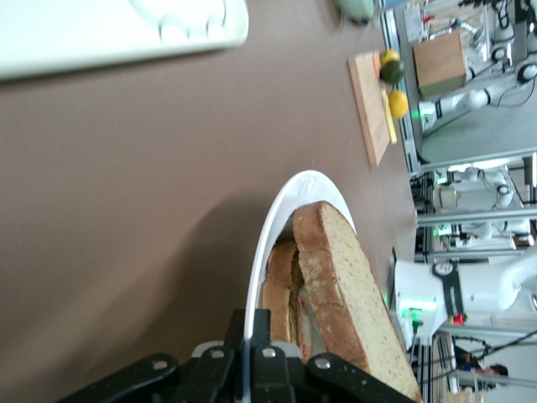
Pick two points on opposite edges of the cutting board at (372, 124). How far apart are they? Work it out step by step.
Actual span ~ 25.4 cm
Endpoints: (362, 54), (378, 165)
Apparent span = sqrt((378 - 362)**2 + (165 - 54)**2) = 112 px
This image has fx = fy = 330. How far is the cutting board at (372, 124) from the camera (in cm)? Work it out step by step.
Depth = focal length * actual span / apparent span = 330 * 25.4 / 112 = 74.8 cm
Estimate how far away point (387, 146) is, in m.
0.959
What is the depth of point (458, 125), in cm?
231.3
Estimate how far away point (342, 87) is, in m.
0.605
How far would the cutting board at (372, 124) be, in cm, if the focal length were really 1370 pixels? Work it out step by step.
Depth = focal length * actual span / apparent span = 1370 * 25.4 / 112 = 310.7 cm
